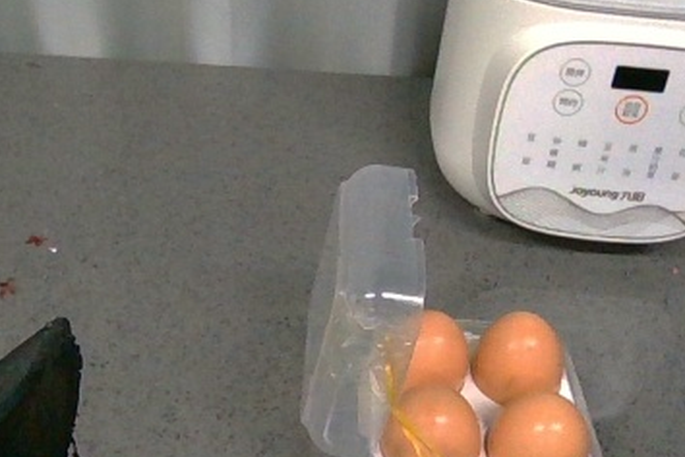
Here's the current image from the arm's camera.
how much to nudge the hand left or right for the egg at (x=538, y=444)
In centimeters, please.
That's 7.9 cm right.
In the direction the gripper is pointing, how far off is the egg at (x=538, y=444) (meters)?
Still 0.141 m.
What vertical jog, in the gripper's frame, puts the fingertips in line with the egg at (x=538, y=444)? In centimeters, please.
It's 17.8 cm down in the gripper's frame.
